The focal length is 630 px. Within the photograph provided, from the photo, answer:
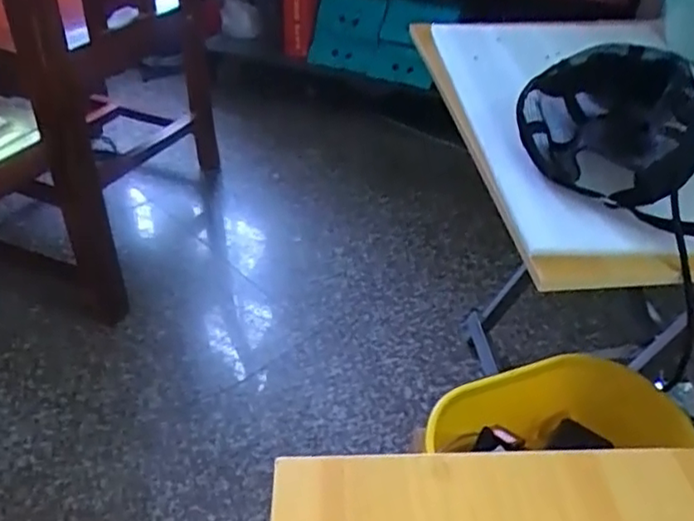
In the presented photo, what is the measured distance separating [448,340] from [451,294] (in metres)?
0.13

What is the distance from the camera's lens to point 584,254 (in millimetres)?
502

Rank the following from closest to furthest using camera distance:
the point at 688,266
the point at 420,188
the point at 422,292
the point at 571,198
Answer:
the point at 688,266 < the point at 571,198 < the point at 422,292 < the point at 420,188

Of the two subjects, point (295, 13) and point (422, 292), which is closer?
point (422, 292)

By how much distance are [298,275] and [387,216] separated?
9.72 inches

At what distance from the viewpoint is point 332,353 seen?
111.3 centimetres

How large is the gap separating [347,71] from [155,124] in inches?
19.71

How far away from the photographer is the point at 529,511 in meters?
0.32

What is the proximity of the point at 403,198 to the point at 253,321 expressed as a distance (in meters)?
0.48

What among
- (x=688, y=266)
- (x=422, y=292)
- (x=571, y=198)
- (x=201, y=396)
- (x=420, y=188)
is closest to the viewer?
(x=688, y=266)

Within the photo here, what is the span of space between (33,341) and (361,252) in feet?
2.08

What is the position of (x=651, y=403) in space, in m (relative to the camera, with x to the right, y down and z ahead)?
(0.307, 0.144, 0.638)

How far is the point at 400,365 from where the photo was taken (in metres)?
1.09

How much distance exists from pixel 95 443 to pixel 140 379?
0.13 m

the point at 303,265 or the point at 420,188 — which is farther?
the point at 420,188

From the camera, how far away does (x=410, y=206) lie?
1.42 m

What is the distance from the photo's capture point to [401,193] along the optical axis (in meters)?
1.47

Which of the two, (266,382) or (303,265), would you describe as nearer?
(266,382)

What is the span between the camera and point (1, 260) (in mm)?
1163

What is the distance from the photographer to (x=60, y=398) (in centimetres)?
102.9

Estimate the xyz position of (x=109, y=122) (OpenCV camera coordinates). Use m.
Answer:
(-0.556, -0.324, 1.481)

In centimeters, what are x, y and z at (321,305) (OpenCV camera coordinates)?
(-4.9, 8.6, 120.5)

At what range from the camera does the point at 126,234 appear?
1415mm
